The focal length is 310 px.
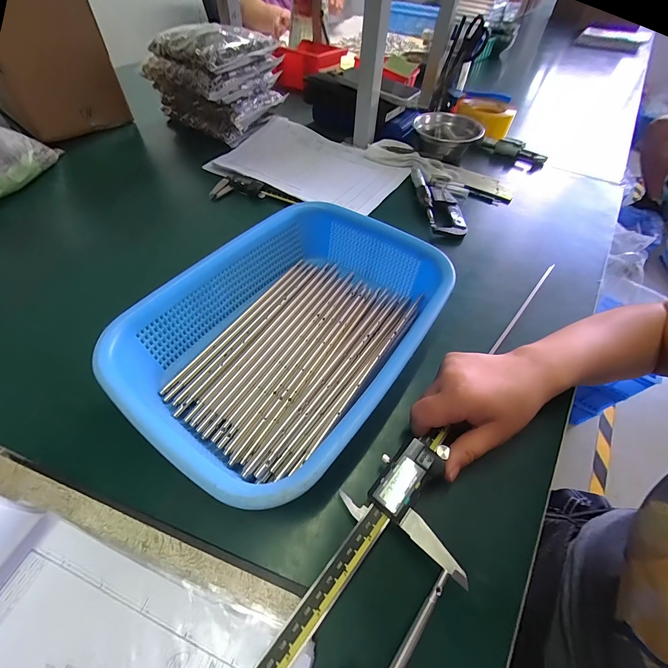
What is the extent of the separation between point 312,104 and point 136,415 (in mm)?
665

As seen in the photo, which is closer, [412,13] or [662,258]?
[412,13]

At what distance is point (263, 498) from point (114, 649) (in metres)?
0.131

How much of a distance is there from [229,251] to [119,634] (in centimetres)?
29.4

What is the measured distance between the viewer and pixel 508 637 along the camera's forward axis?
198 mm

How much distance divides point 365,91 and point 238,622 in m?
0.674

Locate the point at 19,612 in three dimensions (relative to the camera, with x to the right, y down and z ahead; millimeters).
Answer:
(-196, 174, 192)

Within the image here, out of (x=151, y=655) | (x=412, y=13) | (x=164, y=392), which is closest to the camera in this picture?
(x=151, y=655)

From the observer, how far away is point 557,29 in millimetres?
1613

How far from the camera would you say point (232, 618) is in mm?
193

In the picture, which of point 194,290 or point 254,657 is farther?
point 194,290

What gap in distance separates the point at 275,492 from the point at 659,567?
0.779 ft

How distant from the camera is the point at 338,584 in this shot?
0.654 feet

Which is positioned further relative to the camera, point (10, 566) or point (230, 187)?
point (230, 187)

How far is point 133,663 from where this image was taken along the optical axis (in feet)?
0.593

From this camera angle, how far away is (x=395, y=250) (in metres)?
0.339

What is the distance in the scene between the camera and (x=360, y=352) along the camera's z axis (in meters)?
0.294

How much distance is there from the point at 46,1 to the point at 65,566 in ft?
2.392

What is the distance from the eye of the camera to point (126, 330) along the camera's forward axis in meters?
0.249

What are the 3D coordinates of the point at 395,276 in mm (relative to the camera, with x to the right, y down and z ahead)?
(72, -68, 361)

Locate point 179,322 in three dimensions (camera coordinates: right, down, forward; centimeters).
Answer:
(-14.8, -1.1, 29.6)

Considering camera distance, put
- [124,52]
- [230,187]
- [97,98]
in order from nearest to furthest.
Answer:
[230,187] < [97,98] < [124,52]

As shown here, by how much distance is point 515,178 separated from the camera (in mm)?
557
